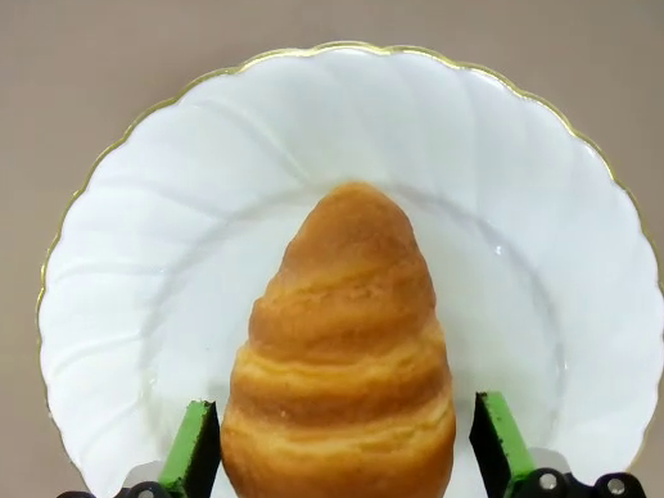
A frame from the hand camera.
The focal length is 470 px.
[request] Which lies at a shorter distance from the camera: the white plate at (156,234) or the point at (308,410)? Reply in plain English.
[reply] Of the white plate at (156,234) and the point at (308,410), the shallower in depth is the point at (308,410).
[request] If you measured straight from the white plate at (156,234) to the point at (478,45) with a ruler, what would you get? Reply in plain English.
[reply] Straight-line distance, the white plate at (156,234) to the point at (478,45): 0.114 meters.
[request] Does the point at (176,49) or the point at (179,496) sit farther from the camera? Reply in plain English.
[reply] For the point at (176,49) versus the point at (179,496), the deeper object is the point at (176,49).
